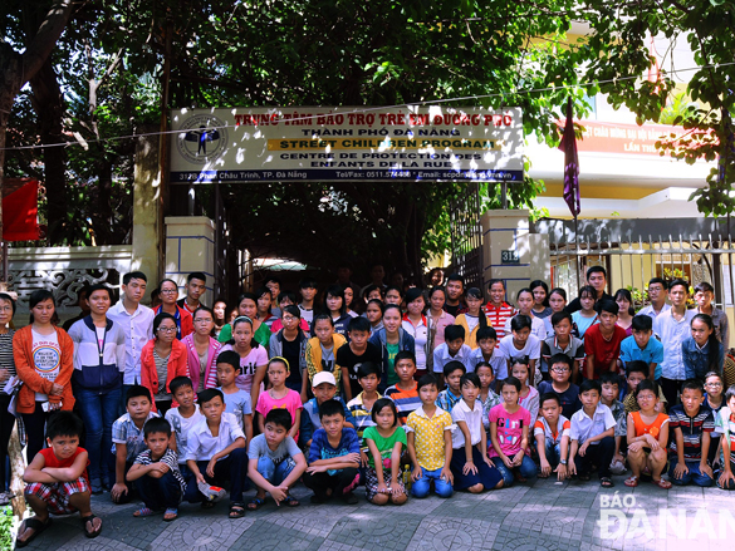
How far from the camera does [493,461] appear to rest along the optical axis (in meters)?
5.34

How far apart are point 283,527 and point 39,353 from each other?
2.06 meters

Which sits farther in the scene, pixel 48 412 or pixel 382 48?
pixel 382 48

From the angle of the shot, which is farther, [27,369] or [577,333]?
[577,333]

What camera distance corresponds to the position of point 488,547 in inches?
164

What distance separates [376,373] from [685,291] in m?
2.80

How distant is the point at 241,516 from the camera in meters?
4.61

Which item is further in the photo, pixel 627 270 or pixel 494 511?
pixel 627 270

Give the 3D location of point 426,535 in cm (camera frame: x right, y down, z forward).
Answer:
(36, 160, 430)

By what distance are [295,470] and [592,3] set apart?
569 cm

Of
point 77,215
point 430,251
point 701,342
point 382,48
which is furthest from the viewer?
point 430,251

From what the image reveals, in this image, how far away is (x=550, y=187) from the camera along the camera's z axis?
16.6 m

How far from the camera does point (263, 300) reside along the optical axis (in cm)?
636

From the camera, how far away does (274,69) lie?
32.8 ft

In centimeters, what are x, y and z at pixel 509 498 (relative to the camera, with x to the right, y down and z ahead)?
(99, 156, 489)

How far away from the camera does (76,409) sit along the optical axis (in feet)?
17.2

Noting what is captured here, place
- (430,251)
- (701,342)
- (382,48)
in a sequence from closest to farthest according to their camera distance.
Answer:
(701,342)
(382,48)
(430,251)

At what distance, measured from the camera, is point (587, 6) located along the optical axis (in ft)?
25.3

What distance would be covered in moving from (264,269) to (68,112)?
5501 mm

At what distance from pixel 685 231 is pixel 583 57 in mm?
2549

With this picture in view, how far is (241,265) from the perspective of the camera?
39.3 ft

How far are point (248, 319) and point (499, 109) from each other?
159 inches

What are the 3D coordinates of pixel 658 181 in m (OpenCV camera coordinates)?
(7.05, -2.28, 16.83)
